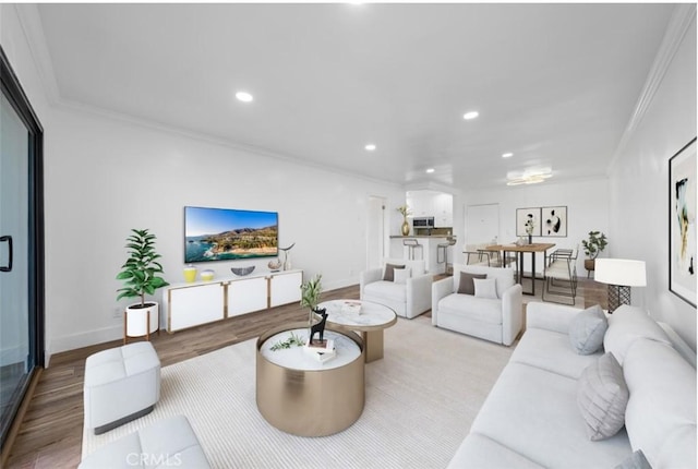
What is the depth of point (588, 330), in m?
1.991
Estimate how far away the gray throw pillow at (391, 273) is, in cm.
458.6
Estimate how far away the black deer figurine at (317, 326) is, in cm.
205.1
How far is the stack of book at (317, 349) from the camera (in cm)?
195.9
